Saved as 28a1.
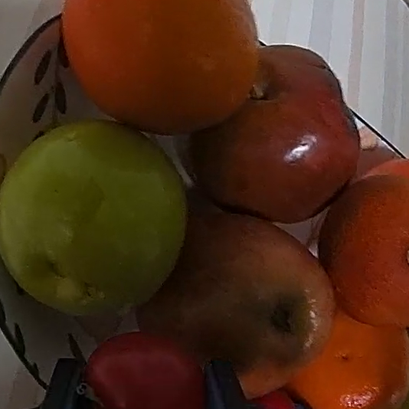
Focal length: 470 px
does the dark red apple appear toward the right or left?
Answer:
right
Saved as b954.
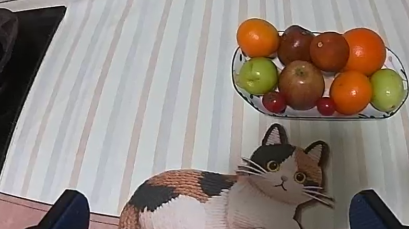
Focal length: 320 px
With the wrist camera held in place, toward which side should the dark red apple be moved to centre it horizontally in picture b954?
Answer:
left
